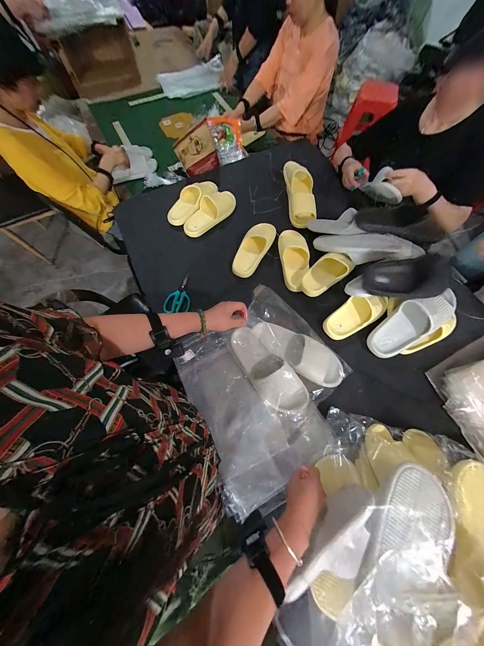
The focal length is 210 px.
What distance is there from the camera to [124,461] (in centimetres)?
20.7

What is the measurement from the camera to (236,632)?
0.870 ft

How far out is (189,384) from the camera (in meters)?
0.606

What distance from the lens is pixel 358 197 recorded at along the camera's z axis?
0.880 m

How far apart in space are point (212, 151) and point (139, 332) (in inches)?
36.39

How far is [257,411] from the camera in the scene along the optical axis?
57.2 centimetres

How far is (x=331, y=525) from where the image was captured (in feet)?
1.255

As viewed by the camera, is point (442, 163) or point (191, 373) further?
point (442, 163)

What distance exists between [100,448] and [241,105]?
1640 millimetres

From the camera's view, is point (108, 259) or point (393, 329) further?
point (108, 259)

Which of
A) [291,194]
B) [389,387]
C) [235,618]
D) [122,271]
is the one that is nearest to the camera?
[235,618]

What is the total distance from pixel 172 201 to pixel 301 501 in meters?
1.049

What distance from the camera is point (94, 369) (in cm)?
23.9

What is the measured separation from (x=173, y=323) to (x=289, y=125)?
1324mm

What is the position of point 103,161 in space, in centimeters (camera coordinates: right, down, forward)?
(-67.7, -78.9, 101.2)

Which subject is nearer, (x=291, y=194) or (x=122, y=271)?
(x=291, y=194)

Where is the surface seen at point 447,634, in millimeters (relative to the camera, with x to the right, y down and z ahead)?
(272, 412, 273)

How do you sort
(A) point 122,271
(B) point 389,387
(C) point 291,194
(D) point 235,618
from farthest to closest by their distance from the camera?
(A) point 122,271, (C) point 291,194, (B) point 389,387, (D) point 235,618

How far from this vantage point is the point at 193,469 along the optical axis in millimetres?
304

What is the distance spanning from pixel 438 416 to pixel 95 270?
85.98 inches

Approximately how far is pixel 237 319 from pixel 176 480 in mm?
335

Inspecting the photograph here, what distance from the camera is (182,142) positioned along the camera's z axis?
822 mm

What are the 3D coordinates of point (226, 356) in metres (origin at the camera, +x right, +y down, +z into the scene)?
(-0.047, 0.103, 0.629)
